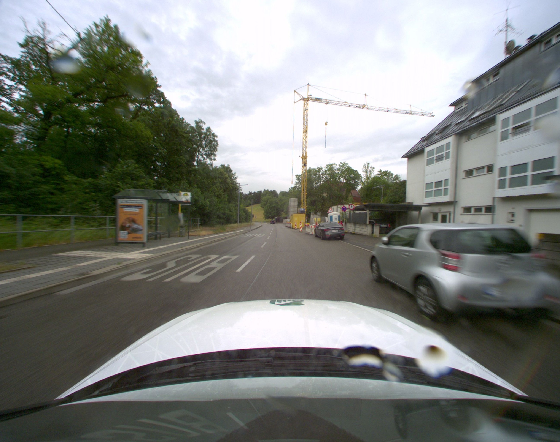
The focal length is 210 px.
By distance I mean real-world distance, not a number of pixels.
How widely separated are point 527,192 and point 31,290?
19.8 m

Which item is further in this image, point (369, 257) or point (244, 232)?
point (244, 232)

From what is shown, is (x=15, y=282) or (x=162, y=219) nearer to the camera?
(x=15, y=282)

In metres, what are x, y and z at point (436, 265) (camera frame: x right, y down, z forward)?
(2.29, 0.67, 3.14)

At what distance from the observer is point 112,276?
572cm

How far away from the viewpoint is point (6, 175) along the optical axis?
1069cm

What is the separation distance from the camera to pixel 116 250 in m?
8.60

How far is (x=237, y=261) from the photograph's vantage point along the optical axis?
7.86 metres

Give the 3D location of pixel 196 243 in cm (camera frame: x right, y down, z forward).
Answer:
(-495, 133, 1180)

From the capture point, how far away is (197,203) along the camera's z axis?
24275mm

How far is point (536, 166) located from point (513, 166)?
116cm

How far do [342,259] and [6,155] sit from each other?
685 inches

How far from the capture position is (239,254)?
931 cm

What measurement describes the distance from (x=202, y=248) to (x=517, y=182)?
1814cm

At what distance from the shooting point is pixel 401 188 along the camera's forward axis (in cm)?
2309

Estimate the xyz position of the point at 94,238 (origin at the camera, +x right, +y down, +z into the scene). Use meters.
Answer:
(-10.34, 1.00, 11.43)

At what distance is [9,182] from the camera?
1075 cm

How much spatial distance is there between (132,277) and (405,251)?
6.54 metres

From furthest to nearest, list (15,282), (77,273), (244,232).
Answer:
1. (244,232)
2. (77,273)
3. (15,282)

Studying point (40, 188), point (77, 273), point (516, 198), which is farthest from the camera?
point (40, 188)

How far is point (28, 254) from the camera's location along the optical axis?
7058mm

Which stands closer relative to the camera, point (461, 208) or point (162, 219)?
point (461, 208)

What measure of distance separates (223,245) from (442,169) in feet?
60.2
